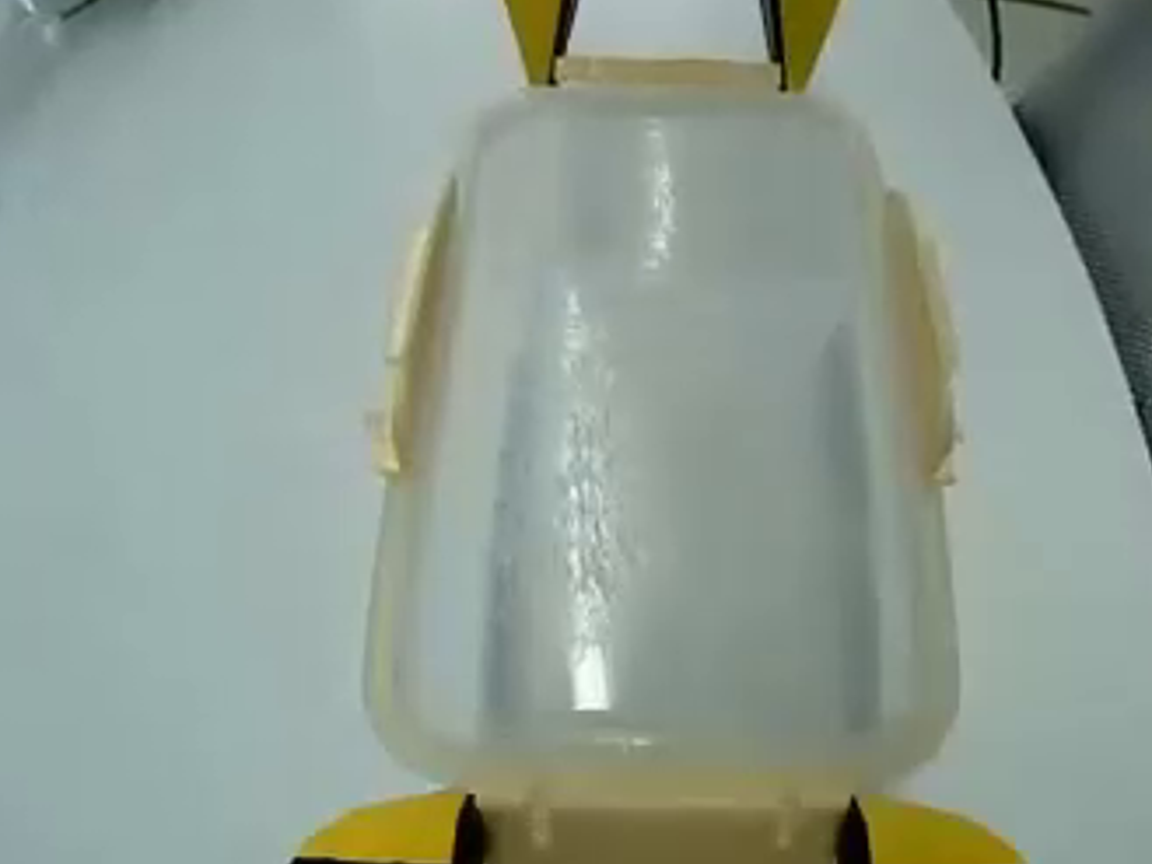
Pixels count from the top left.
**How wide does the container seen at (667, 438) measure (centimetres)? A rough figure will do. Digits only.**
11

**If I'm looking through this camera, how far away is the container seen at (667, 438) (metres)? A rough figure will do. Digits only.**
0.19

